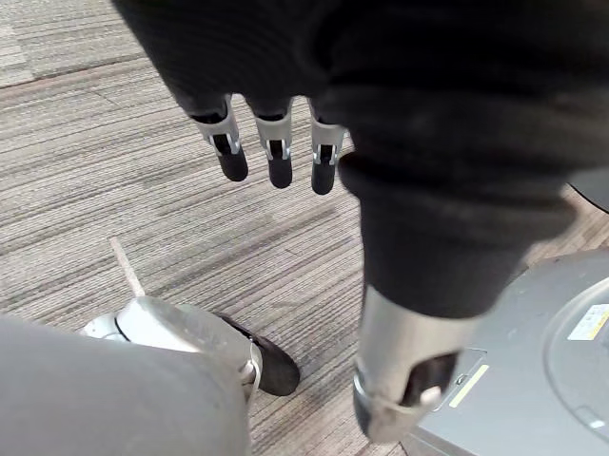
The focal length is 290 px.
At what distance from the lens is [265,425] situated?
0.464 meters

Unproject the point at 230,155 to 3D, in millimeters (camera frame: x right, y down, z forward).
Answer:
(-45, -44, 158)

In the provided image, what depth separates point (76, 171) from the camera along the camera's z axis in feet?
1.592

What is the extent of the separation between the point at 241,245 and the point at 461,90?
1.683 feet

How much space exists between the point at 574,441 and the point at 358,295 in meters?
0.348

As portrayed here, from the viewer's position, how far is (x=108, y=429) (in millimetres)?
134

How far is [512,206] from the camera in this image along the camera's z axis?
1.91 inches

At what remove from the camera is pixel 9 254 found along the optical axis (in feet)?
1.397

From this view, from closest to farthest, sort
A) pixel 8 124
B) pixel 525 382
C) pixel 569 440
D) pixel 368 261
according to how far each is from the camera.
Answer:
pixel 368 261 → pixel 569 440 → pixel 525 382 → pixel 8 124

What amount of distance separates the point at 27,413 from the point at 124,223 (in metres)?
0.434

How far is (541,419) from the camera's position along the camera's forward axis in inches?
12.54

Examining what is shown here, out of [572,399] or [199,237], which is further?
[199,237]

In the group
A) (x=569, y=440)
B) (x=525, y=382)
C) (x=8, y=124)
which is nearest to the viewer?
(x=569, y=440)

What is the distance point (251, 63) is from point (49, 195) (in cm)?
57.6

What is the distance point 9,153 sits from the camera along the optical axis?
46.2 cm

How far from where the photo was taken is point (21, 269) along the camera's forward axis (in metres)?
0.426

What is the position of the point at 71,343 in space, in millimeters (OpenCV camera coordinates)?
(-128, 57, 152)

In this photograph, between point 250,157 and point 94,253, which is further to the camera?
point 250,157

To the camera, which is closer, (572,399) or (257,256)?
(572,399)

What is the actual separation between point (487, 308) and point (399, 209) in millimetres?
37

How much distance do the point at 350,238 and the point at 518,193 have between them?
55.5 centimetres

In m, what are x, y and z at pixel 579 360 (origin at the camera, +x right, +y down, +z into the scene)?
(0.337, 0.158, 0.361)

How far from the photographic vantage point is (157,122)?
550 mm
